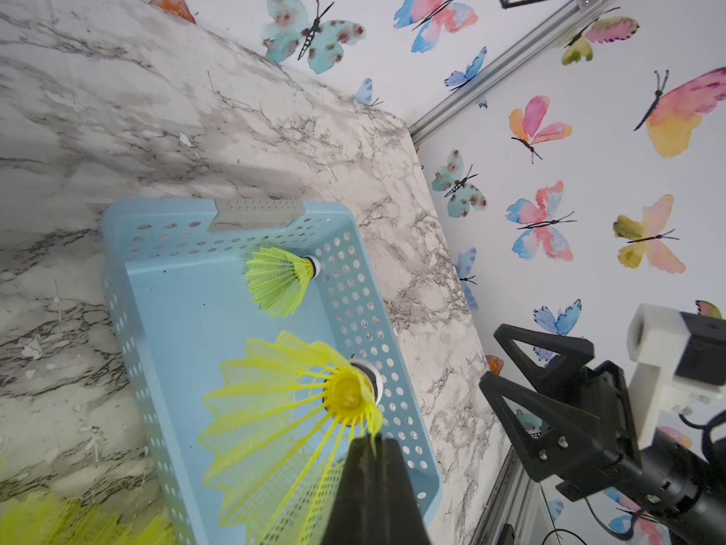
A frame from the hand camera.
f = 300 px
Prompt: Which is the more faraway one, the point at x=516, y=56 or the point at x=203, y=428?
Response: the point at x=516, y=56

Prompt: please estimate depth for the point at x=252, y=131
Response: about 14.7 in

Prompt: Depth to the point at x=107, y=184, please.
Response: about 9.7 in

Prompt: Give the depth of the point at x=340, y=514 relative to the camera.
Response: about 2.5 in

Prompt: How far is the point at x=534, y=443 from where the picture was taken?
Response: about 8.4 in

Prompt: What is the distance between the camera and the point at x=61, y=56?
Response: about 9.9 in

